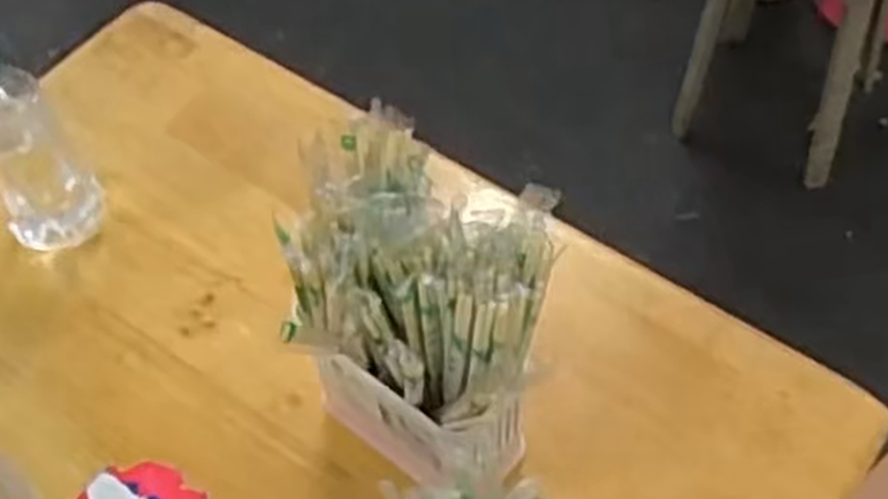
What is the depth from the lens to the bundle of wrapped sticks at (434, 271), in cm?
67.2
